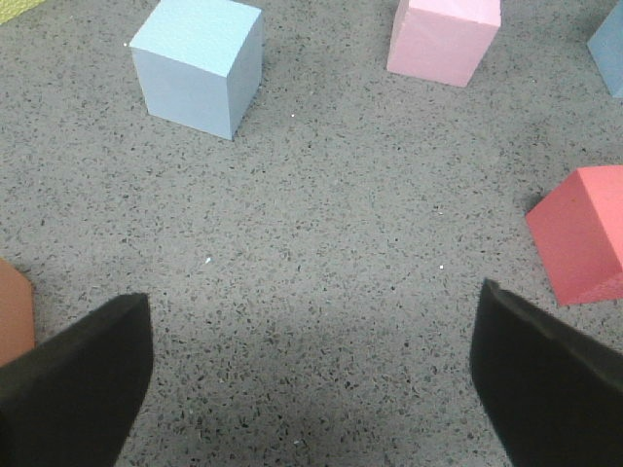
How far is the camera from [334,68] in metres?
0.36

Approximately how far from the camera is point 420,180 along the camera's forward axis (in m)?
0.32

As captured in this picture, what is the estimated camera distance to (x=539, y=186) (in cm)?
33.2

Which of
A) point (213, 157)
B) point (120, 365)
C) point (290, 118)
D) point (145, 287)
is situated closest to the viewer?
point (120, 365)

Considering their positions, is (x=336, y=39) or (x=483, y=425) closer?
(x=483, y=425)

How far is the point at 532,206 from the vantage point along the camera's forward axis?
1.060ft

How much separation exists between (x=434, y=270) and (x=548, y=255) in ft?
0.23

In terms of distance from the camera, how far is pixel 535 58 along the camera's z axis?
39.1 cm

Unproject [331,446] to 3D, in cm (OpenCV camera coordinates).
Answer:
(1.0, 11.8, 24.2)

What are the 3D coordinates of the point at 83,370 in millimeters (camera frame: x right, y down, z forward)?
(-37, 25, 77)

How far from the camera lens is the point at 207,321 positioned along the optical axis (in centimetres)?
26.5

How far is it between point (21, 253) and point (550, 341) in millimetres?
280

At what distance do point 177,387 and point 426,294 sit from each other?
149 millimetres

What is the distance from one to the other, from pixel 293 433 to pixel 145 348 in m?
0.17

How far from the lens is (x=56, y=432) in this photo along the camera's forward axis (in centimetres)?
7.0

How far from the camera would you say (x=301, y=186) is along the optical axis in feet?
1.02

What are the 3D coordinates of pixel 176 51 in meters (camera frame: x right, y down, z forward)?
(-0.078, -0.092, 0.276)

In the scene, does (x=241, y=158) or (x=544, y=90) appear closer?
(x=241, y=158)

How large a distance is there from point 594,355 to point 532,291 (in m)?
0.24

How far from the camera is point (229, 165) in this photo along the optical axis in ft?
1.03

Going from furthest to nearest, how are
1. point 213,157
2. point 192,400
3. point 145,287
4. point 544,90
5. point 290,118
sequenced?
point 544,90 > point 290,118 > point 213,157 > point 145,287 > point 192,400

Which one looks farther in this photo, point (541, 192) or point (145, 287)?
point (541, 192)

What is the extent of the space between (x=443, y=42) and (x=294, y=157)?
0.13m
